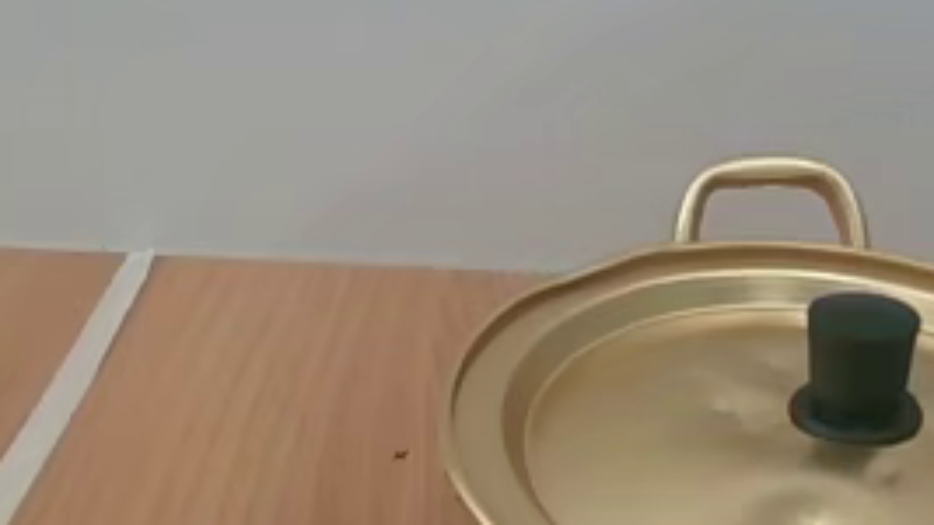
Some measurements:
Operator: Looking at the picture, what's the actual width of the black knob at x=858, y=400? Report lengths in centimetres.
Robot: It's about 2.0 centimetres across.
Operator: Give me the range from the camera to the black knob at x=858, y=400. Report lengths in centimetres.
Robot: It's 27.8 centimetres away.
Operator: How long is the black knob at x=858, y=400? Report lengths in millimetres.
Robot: Somewhere around 30 millimetres.
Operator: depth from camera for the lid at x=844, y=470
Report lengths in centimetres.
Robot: The lid at x=844, y=470 sits about 27.1 centimetres away.
